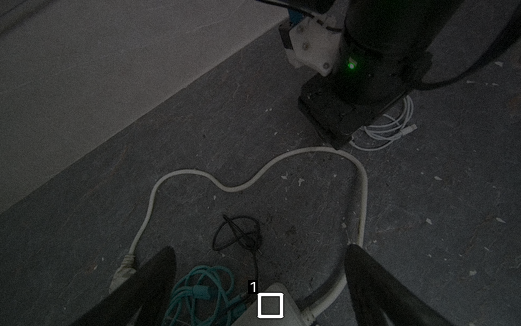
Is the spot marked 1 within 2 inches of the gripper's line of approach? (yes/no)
no
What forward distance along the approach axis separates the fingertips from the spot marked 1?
approx. 1.4 inches
